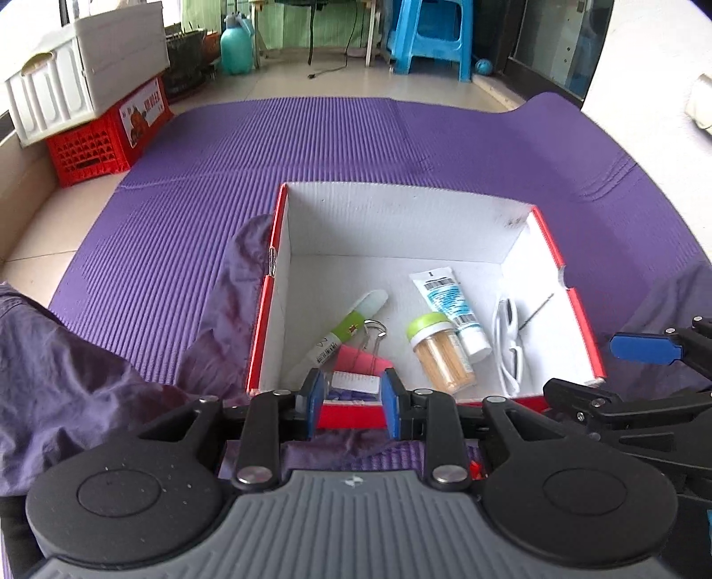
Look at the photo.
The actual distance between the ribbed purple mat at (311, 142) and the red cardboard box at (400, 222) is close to 38 cm.
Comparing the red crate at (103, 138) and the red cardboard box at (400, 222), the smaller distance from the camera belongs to the red cardboard box.
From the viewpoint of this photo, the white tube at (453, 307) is 34 cm away.
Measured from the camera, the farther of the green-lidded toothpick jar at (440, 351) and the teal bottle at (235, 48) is the teal bottle.
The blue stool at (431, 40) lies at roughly 100 cm from the camera.
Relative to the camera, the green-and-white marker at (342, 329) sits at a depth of 32 cm.
